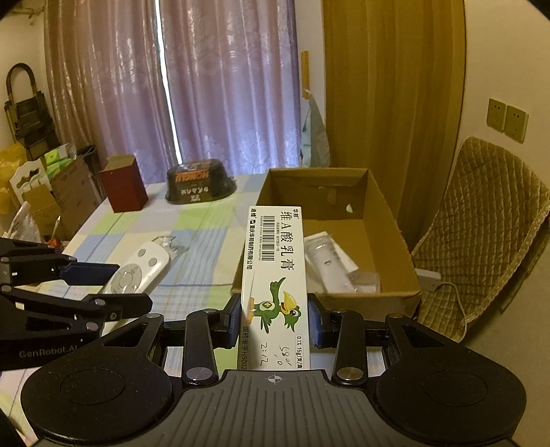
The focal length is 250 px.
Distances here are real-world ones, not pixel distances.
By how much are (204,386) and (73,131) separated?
7.290 feet

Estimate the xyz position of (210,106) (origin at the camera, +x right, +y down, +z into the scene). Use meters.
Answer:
(-0.391, -0.817, 1.406)

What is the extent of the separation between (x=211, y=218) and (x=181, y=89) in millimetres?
1196

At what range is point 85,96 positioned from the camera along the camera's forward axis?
1242mm

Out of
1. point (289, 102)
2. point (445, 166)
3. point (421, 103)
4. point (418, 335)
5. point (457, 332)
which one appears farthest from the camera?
point (289, 102)

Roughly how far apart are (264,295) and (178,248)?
45.4cm

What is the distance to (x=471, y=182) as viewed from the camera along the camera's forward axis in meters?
0.59

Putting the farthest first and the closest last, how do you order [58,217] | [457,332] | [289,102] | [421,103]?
1. [289,102]
2. [58,217]
3. [421,103]
4. [457,332]

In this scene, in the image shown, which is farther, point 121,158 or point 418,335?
point 121,158

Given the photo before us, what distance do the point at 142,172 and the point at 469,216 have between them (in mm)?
1862

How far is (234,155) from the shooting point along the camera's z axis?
1.62 m

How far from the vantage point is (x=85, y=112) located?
1336 millimetres

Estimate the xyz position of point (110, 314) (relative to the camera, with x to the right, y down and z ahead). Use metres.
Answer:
(-0.099, 0.046, 0.128)

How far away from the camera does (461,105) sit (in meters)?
0.62

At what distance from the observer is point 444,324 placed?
648mm

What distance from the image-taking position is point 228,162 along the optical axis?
64.63 inches

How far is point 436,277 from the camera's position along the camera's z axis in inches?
28.72

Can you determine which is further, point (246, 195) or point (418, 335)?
point (246, 195)

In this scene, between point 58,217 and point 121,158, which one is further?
point 58,217

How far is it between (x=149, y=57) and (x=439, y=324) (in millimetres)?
1926

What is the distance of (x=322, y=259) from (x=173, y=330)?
1.160ft

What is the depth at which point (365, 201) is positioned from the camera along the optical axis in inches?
20.89

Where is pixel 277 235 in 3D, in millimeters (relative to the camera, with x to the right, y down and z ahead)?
(2, -2, 153)
